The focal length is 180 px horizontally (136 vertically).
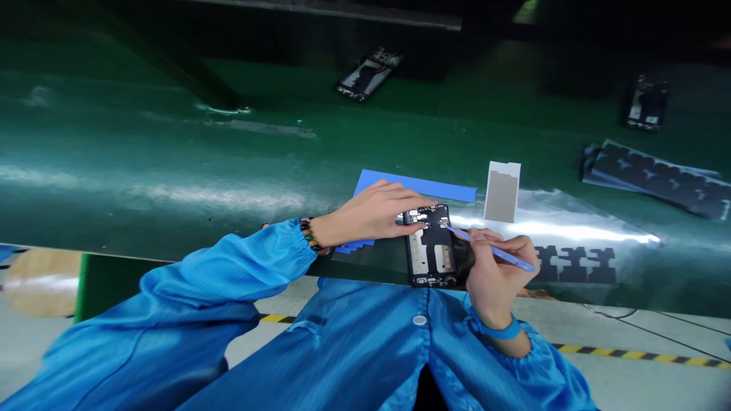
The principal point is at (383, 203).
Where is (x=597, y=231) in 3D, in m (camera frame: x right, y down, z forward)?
(0.367, 0.063, 0.305)

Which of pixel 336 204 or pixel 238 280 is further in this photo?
pixel 336 204

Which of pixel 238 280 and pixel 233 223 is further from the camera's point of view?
pixel 233 223

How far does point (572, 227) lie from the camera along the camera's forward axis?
30.3 centimetres

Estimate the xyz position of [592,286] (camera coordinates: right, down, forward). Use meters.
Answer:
(0.342, 0.181, 0.290)

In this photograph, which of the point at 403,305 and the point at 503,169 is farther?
the point at 503,169

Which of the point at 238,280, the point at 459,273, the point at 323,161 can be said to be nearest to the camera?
the point at 238,280

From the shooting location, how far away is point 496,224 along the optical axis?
0.299 meters

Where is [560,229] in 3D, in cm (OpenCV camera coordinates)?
(30.1, 5.7, 30.2)

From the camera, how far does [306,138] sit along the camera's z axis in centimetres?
31.4

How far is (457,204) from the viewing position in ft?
0.986

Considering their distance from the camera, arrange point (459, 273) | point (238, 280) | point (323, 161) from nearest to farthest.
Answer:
point (238, 280) < point (459, 273) < point (323, 161)

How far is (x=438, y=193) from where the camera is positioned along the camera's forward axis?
0.988 ft

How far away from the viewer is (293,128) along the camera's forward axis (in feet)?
1.036

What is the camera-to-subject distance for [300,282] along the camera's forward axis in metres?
0.984

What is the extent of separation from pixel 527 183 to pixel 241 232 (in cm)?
49.7

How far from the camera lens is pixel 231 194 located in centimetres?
29.4

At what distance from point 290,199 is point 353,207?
13.2cm

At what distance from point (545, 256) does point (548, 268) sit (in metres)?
0.025

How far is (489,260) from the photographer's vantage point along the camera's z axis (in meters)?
0.213

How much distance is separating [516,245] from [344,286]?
351 mm

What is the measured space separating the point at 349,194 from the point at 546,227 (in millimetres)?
342

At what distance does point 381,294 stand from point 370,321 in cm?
6.6
